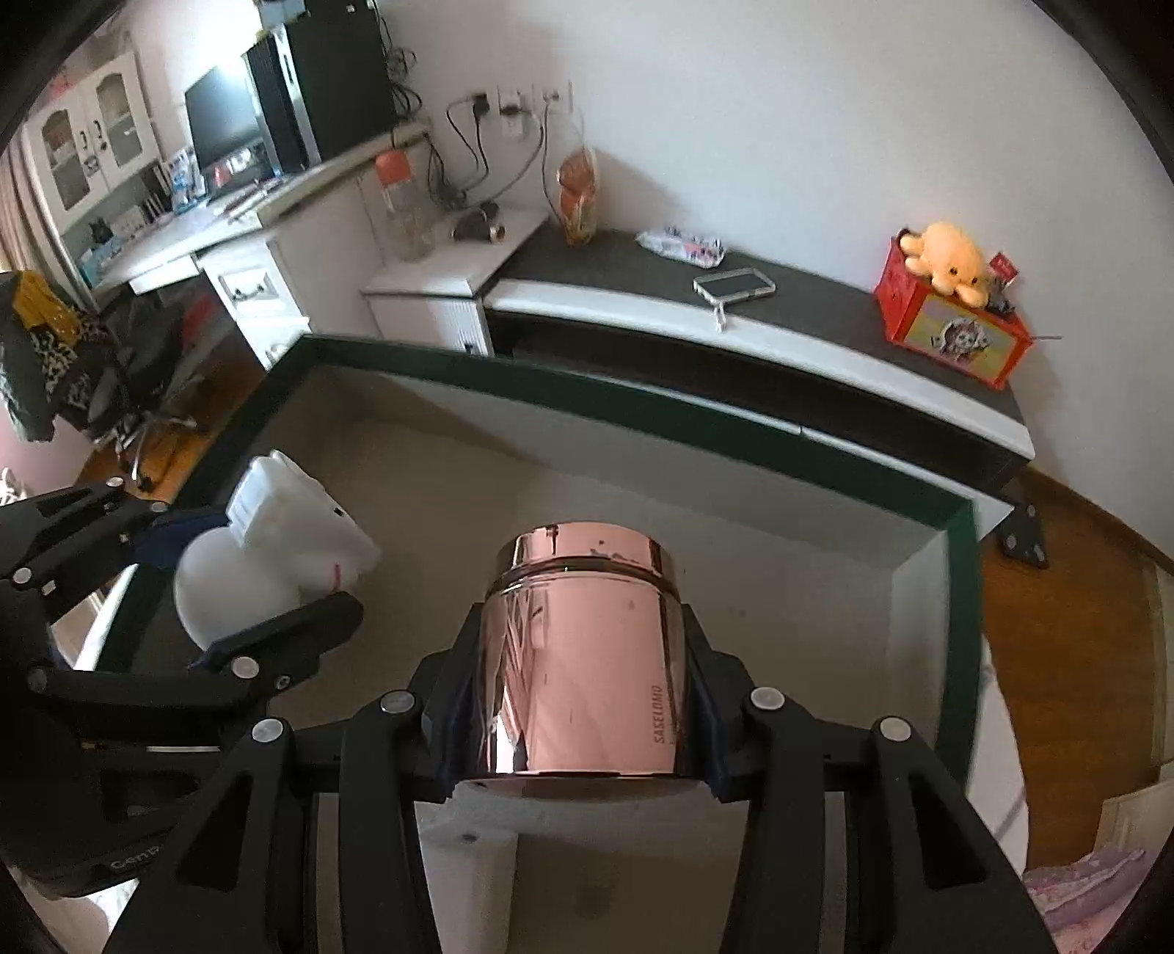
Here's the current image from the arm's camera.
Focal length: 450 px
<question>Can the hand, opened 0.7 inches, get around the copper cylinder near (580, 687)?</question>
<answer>no</answer>
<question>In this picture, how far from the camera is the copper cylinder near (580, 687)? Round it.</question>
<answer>About 7 centimeters.</answer>
